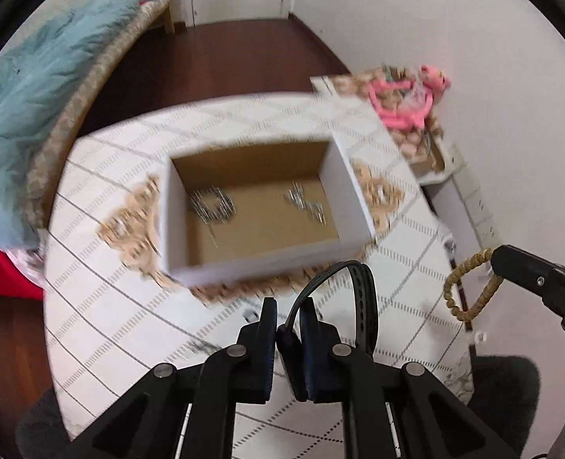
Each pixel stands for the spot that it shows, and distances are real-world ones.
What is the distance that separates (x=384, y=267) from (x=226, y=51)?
63.85 inches

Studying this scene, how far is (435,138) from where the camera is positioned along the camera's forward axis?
647 mm

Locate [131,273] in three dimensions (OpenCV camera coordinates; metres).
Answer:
(-0.173, 0.048, 0.231)

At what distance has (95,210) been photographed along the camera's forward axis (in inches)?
10.07

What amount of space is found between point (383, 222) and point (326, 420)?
0.811ft

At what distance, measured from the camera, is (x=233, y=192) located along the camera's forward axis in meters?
0.281

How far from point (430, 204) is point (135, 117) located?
1364mm

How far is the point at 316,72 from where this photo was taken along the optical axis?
118.9 centimetres

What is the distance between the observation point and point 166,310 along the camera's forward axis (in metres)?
0.221

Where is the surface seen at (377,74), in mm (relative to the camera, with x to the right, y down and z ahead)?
(365, -610, 741)

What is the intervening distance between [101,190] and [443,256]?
1.612 ft

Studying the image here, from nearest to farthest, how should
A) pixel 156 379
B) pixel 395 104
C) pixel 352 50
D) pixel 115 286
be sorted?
pixel 156 379
pixel 115 286
pixel 395 104
pixel 352 50

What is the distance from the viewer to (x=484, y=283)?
54.9cm

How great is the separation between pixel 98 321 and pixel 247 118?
34.6 centimetres

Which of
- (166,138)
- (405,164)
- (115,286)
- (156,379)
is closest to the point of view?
(156,379)

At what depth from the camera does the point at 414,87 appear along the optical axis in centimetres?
61.2

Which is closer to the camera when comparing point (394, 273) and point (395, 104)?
point (394, 273)

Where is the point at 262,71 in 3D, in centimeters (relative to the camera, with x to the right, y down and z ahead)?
(-11.3, -89.3, 113.6)

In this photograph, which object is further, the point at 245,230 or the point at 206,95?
the point at 206,95

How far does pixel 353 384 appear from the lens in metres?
0.060

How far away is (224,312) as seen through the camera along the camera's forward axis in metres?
0.229

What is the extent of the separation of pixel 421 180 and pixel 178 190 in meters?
0.712
